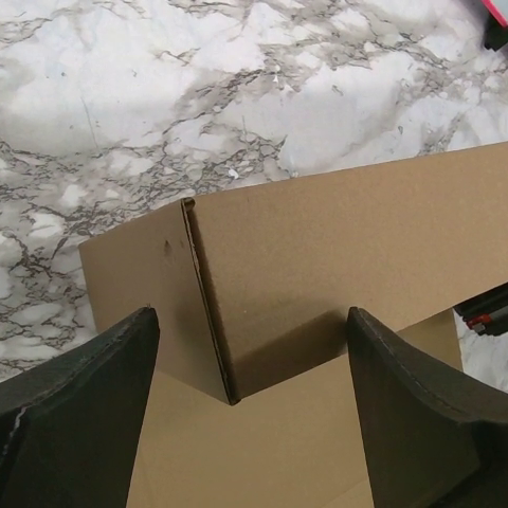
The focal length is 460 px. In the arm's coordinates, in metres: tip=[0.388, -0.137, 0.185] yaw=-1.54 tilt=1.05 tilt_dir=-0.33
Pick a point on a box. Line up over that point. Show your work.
Box: at (395, 237)
Spot straight below the gripper: (250, 316)
Gap right in the picture ≈ 0.050 m
Gap up in the picture ≈ 0.027 m
Picture right, in the arm's axes = (cos(yaw), sin(yaw)) = (cos(-1.54), sin(-1.54)) = (0.031, -1.000)
Picture up, in the arm's axes = (-sin(yaw), cos(yaw)) = (1.000, 0.031)
Move = gap right × picture right + gap up × picture up = 0.050 × (0.031, -1.000) + 0.027 × (1.000, 0.031) = (0.029, -0.049) m
Target = tip + move = (0.388, -0.137) + (0.029, -0.049) = (0.417, -0.186) m
Length of the move = √(0.029² + (-0.049)²) = 0.057 m
Lined up already (within 0.02 m)? 0.057 ≥ 0.02, so no
